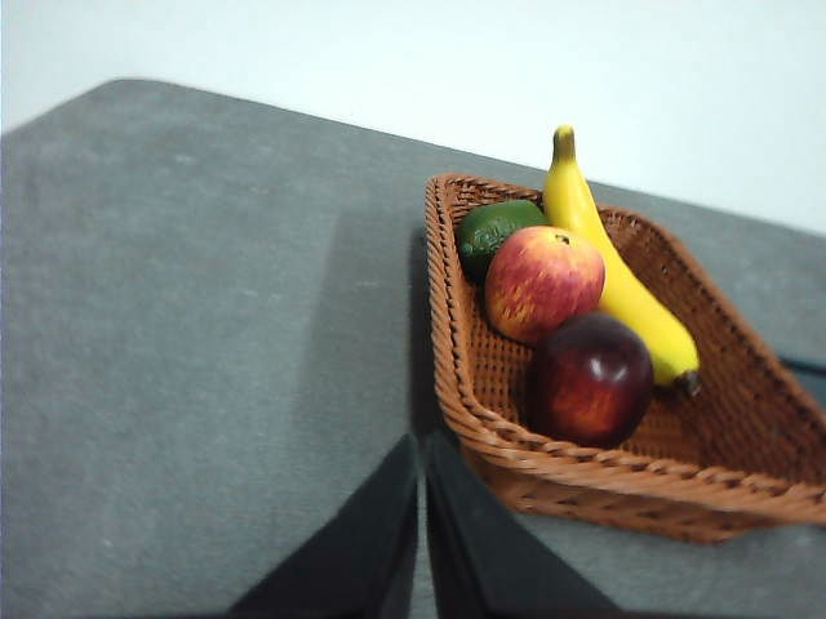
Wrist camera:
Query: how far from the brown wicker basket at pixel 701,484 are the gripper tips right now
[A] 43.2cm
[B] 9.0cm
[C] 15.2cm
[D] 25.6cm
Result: [C]
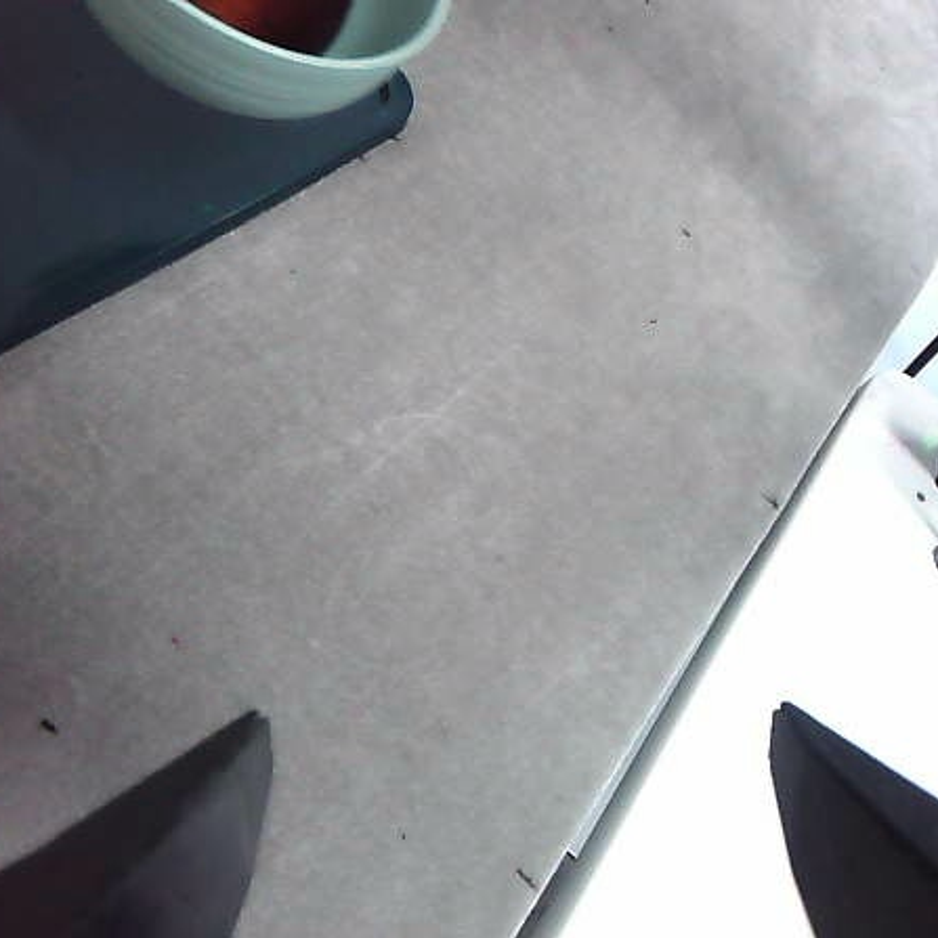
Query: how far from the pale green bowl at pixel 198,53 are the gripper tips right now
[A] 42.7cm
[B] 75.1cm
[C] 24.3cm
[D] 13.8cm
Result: [C]
